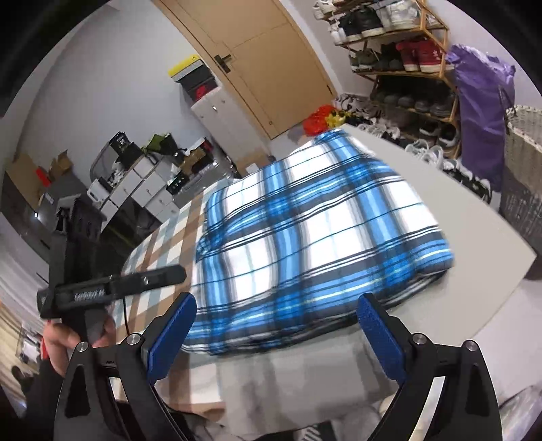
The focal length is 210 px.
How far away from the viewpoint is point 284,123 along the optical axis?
1.782 meters

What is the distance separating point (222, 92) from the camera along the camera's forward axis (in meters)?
1.118

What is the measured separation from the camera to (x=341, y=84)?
5.013 feet

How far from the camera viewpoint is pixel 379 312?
0.099 meters

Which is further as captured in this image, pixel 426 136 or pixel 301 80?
pixel 301 80

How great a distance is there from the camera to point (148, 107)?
1.319 metres

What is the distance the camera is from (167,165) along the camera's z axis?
1525mm

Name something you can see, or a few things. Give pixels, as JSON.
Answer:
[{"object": "shirt", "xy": [305, 237]}, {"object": "table", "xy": [474, 210]}]

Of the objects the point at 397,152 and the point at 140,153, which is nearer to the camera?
the point at 397,152

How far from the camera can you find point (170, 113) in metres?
1.427

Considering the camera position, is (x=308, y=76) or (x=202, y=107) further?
(x=308, y=76)

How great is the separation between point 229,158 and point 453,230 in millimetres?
1481

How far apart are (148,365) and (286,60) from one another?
6.789 ft

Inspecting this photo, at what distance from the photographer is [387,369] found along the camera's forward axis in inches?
2.92

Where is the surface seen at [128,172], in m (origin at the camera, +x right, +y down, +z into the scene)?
(-1.180, -0.488, 1.280)

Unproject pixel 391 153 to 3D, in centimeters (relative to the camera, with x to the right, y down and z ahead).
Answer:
(18.0, -13.0, 28.0)

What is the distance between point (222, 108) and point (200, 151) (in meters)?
0.352

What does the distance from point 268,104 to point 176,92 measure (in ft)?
2.751
